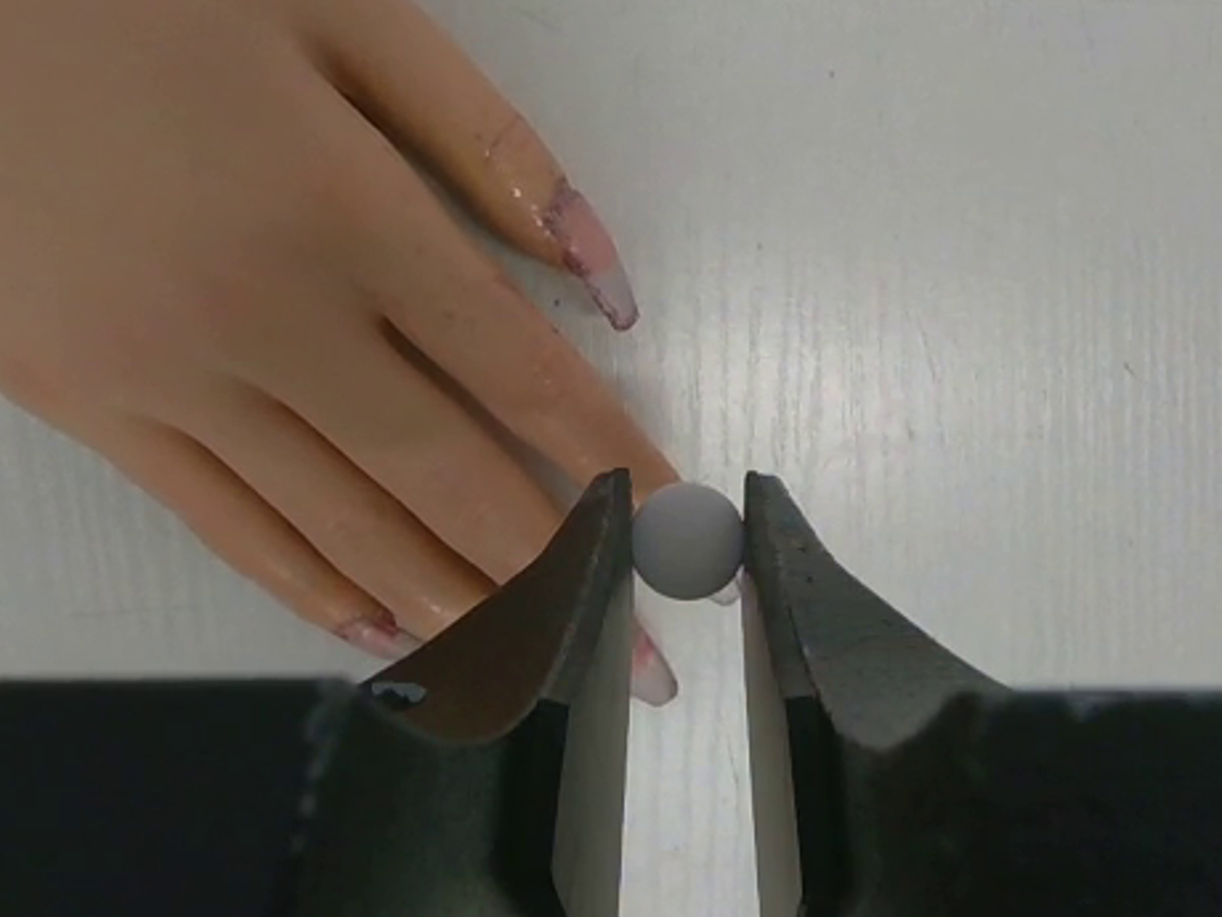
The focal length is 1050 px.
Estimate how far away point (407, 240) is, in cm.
15.9
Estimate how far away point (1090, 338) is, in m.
0.212
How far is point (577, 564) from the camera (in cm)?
10.8
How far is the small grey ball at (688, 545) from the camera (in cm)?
13.5
